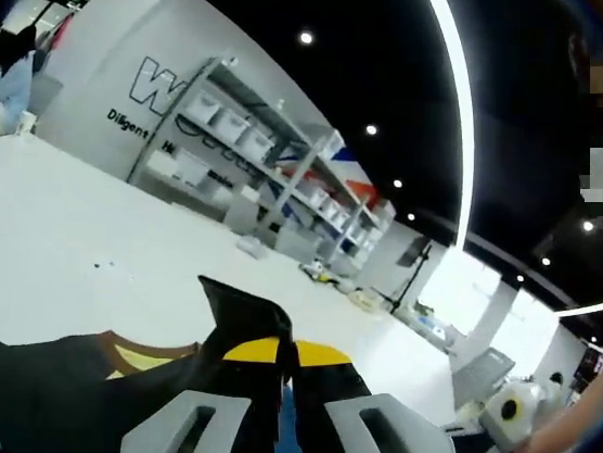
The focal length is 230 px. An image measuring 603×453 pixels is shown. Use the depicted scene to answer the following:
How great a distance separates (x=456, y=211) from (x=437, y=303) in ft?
7.229

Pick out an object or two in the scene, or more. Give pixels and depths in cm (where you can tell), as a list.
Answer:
- seated person (3,79)
- collar (151,351): 18.9 cm

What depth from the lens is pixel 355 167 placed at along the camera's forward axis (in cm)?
438.5

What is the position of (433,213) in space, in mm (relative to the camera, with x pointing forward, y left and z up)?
(4910, -3180, 340)

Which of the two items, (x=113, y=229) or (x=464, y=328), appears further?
(x=464, y=328)

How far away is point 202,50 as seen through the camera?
1766mm

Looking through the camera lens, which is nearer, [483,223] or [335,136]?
[335,136]

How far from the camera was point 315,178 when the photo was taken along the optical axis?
3.775m

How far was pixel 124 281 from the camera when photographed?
0.849 ft

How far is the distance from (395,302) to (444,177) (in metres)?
2.734

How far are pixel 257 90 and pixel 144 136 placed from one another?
1228 mm

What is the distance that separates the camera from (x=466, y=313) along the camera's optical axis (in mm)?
4080

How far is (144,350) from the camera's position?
18.3 cm

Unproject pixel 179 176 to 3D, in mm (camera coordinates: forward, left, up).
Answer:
(1914, 1137, 480)

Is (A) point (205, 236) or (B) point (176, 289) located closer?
(B) point (176, 289)

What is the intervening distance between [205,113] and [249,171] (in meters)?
1.205

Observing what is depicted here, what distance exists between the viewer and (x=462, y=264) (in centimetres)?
467.2

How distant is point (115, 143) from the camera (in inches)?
63.84
